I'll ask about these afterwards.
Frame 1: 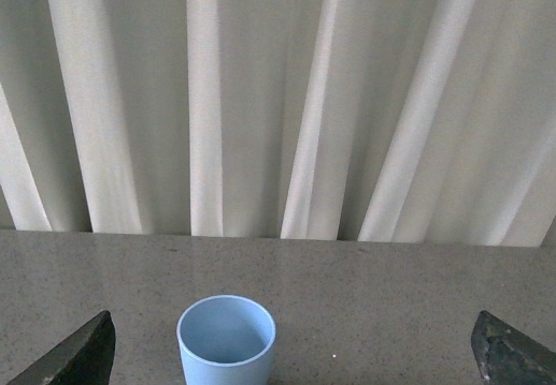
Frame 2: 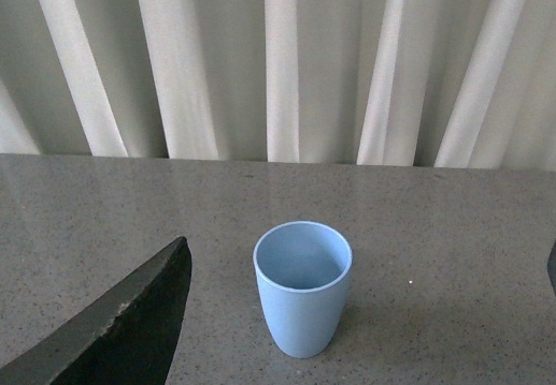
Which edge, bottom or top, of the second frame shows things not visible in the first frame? bottom
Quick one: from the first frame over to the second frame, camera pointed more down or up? down
